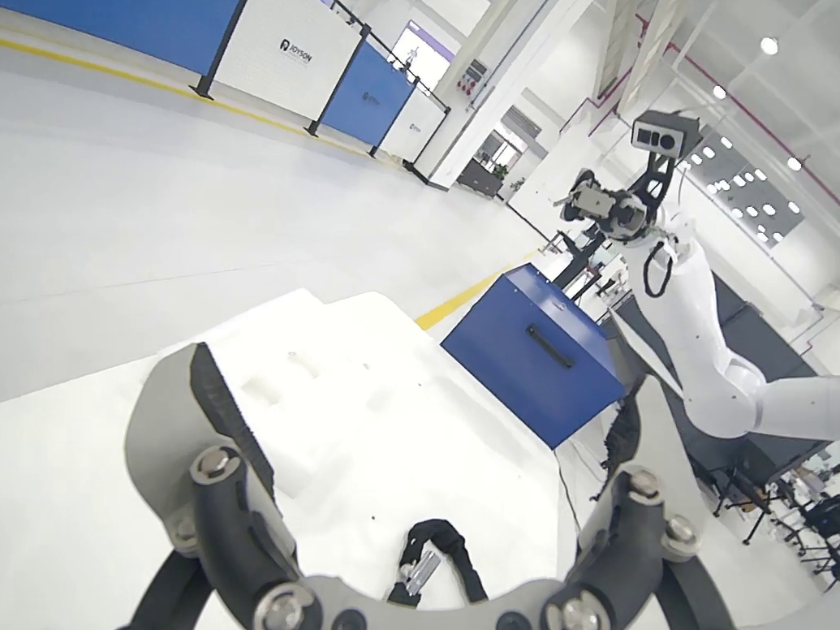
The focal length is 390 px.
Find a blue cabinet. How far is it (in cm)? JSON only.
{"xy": [540, 360], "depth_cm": 93.8}
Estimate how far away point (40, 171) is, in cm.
131.3
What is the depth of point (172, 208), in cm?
168.2
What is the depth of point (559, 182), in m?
7.374
